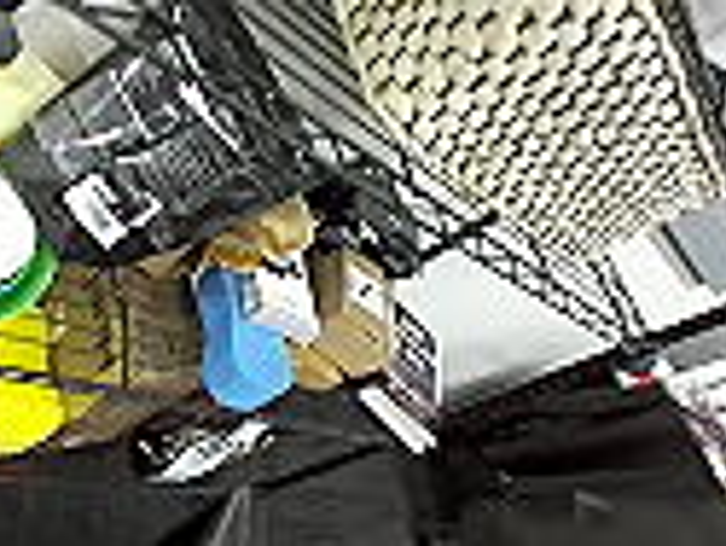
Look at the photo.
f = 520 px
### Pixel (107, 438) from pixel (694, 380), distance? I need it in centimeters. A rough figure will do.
237 cm

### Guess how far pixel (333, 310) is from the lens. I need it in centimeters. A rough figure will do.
78 cm

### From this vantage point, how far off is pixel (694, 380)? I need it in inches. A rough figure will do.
92 in

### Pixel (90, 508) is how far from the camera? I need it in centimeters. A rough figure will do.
104 cm

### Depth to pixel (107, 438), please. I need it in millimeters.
887 mm

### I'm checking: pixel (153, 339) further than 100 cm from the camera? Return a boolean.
False

